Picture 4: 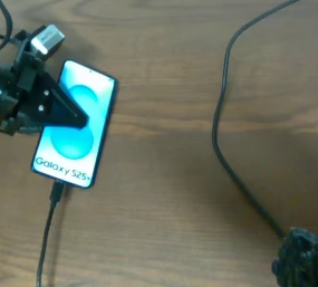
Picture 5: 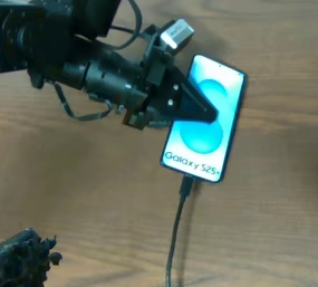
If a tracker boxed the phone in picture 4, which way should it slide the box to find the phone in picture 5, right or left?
Right.

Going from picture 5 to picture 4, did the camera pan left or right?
Right.

